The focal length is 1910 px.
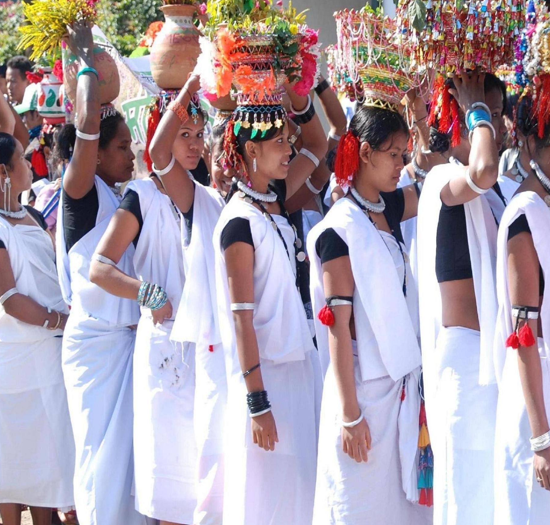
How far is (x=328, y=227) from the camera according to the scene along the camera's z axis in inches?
280

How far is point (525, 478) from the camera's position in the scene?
615 cm

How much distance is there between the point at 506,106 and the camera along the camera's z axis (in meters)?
7.97

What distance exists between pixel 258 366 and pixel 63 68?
8.91 feet

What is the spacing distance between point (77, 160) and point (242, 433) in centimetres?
197

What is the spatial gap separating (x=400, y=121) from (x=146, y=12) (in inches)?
1172

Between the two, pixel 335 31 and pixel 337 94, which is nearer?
pixel 337 94

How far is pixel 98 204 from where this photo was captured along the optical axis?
29.8ft

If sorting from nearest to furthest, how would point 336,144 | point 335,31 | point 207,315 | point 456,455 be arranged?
point 456,455, point 207,315, point 336,144, point 335,31

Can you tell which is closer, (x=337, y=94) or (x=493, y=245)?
(x=493, y=245)

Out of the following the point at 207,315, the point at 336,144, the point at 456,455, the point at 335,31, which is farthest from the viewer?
the point at 335,31

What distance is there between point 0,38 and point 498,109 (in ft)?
109

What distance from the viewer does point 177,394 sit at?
8.32 metres

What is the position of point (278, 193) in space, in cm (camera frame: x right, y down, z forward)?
(1, -29, 819)

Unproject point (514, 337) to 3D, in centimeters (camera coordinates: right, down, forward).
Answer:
(76, 24, 607)

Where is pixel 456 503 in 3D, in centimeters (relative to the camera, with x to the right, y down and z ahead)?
(62, 83, 659)

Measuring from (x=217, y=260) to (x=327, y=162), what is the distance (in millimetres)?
1946

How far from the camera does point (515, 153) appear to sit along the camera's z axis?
7560 mm

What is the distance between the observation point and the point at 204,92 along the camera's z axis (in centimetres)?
802

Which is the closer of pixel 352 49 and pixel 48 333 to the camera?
pixel 352 49

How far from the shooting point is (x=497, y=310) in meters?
6.47

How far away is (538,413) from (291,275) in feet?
6.37

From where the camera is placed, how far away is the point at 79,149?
29.1 ft
